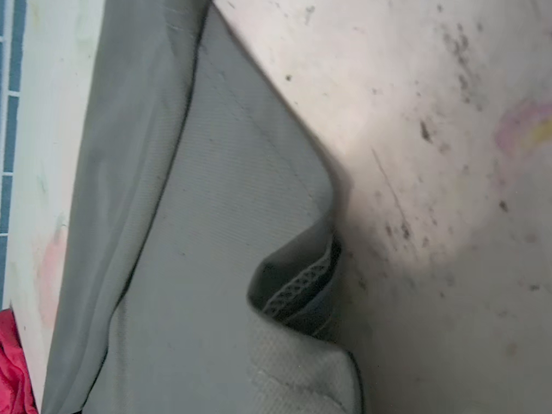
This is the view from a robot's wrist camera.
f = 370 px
Prompt: how far apart the surface at (441, 178) and the surface at (168, 261)
Response: 6.3 inches

Prompt: How far is the surface at (456, 376) located from the surface at (209, 103)?
Response: 5.7 inches

Prompt: State how much farther from the camera the surface at (254, 244) is than the surface at (456, 376).
Response: 2.6 inches

Prompt: Is the surface at (168, 261) more in the foreground than the surface at (416, 354)? Yes or no?
Response: no

Prompt: The surface at (462, 390) vs the surface at (209, 103), which is nearer the lens?
Response: the surface at (462, 390)

Prompt: depth of the surface at (441, 178)
Response: 3.7 inches

Prompt: What's the spatial distance between the surface at (462, 390) and the surface at (254, 244)?
Response: 3.7 inches

